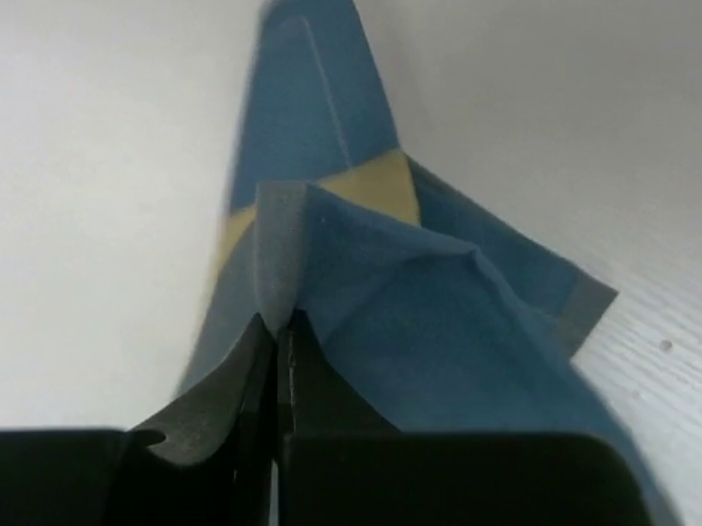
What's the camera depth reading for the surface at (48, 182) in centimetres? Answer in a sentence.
The z-distance from the camera to the surface at (48, 182) is 32.1 centimetres.

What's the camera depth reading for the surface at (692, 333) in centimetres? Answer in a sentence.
The z-distance from the camera to the surface at (692, 333) is 23.1 centimetres.

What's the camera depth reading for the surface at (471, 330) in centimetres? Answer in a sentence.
The z-distance from the camera to the surface at (471, 330) is 24.3 centimetres.

